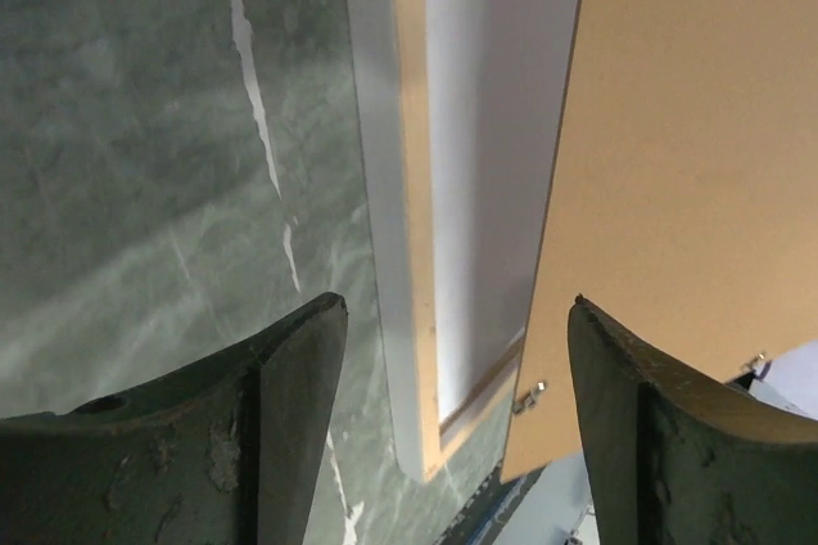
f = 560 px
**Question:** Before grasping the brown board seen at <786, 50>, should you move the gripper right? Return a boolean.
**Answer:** true

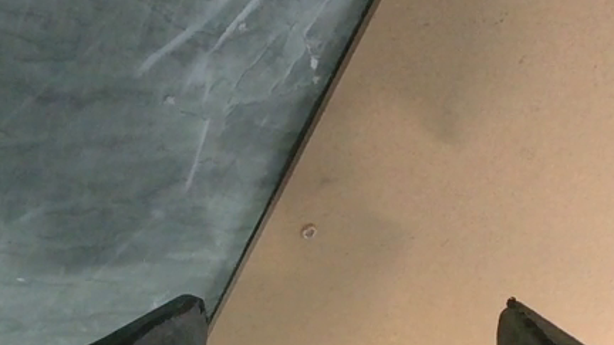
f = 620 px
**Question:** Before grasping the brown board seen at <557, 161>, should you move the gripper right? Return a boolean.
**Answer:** true

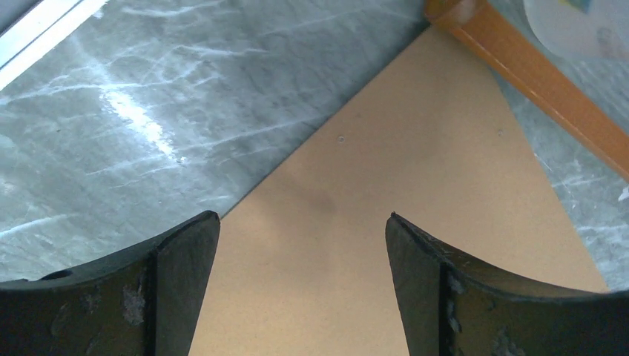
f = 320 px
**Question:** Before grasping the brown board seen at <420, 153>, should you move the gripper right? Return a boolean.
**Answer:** true

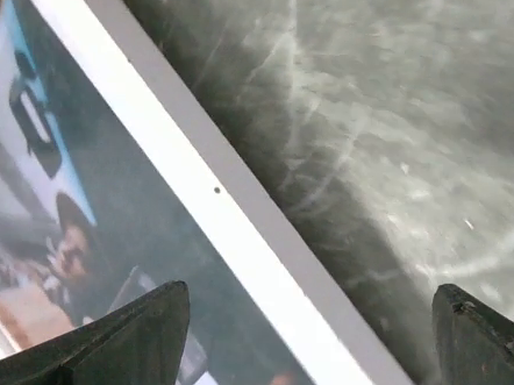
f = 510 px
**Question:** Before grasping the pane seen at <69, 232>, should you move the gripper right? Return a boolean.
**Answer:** false

